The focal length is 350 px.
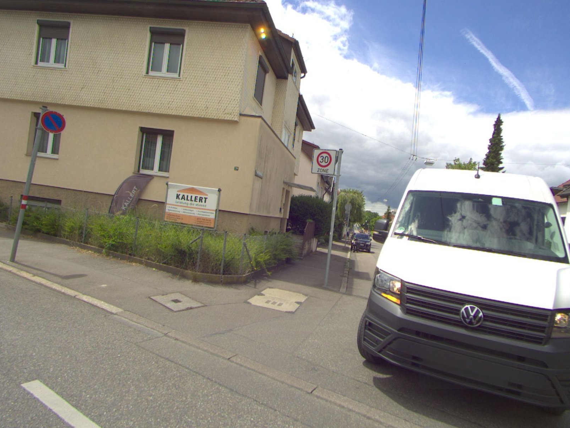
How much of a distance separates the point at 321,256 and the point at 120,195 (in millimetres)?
9476

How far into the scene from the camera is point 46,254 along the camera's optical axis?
804cm

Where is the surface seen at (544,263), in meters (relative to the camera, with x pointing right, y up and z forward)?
(2.50, -0.45, 3.25)

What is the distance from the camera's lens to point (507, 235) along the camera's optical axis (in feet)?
14.7

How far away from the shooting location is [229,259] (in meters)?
7.04

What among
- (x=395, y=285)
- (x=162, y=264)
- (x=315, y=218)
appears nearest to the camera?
(x=395, y=285)

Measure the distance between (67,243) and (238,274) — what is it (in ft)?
16.3

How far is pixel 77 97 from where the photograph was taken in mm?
11514

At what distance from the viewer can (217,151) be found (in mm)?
10703

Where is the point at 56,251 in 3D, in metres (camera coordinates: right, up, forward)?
(-5.34, -0.85, 8.51)

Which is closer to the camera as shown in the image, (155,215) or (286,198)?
(155,215)

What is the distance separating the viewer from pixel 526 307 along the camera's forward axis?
282cm

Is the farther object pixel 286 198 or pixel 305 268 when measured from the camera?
pixel 286 198

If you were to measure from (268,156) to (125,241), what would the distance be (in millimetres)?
5285

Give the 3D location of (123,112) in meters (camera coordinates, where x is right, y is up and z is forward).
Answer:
(-5.02, 3.02, 11.30)

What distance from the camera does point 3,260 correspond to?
23.5ft

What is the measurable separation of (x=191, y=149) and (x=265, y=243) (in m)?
4.01

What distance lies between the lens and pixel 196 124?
10.9 m

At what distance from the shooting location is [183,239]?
7.64m

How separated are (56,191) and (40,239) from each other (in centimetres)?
246

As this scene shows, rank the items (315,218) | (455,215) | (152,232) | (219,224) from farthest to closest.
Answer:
(315,218) > (219,224) > (152,232) > (455,215)

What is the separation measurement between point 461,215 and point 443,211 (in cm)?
33
